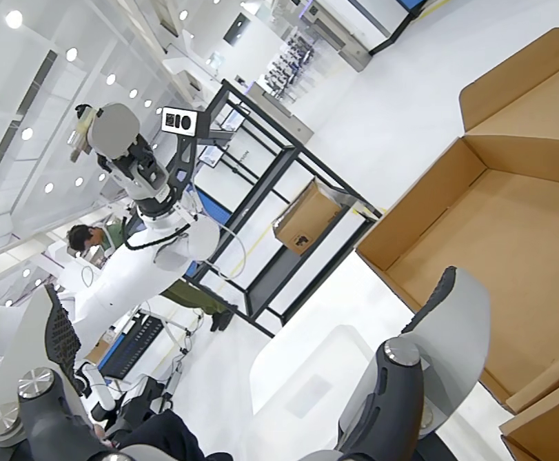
Compared with point (269, 54), is point (414, 284) farther from the camera? Nope
Distance from camera to point (13, 23): does it exceed 20 feet? Nope
What's the as-the-crow-flies distance from point (414, 284) to point (269, 54), in feet? Digits only. 18.7
